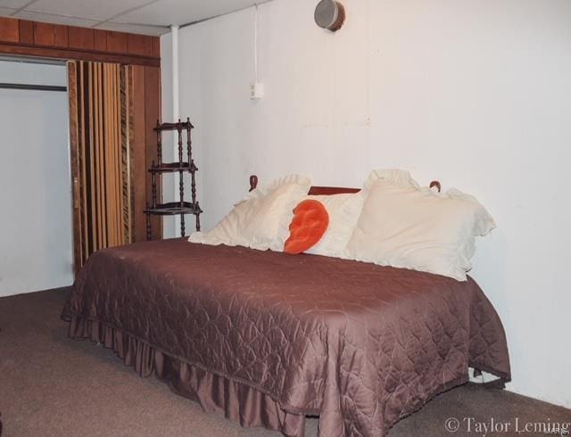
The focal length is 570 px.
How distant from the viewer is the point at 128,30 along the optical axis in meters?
4.45

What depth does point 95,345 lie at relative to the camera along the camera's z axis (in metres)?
3.34

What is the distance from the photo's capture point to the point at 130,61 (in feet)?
15.0

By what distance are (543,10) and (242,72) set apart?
2.09 meters

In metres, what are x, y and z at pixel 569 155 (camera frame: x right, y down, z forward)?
(1.19, -0.26, 2.39)

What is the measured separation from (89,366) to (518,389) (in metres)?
2.14

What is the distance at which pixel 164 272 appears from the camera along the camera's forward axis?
2.73 metres

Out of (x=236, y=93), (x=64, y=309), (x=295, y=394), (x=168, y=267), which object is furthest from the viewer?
(x=236, y=93)

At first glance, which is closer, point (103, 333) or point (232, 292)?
point (232, 292)

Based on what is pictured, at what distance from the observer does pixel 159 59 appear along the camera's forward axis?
185 inches

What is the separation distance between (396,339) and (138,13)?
3022 millimetres

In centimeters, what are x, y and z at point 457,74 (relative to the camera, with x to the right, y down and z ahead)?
(82, -69, 274)

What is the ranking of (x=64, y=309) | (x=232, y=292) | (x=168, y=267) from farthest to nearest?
(x=64, y=309) → (x=168, y=267) → (x=232, y=292)

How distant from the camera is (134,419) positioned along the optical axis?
2.41 m

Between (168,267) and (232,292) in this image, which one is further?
(168,267)

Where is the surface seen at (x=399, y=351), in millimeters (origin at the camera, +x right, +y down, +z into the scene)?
(407, 478, 2047)

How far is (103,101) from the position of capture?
447cm

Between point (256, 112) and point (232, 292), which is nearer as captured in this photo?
point (232, 292)

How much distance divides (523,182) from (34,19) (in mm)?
3420

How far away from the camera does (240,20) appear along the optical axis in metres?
3.94

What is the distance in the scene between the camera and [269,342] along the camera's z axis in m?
2.10

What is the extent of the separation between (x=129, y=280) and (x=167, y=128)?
189 centimetres

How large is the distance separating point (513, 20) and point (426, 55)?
0.45 metres
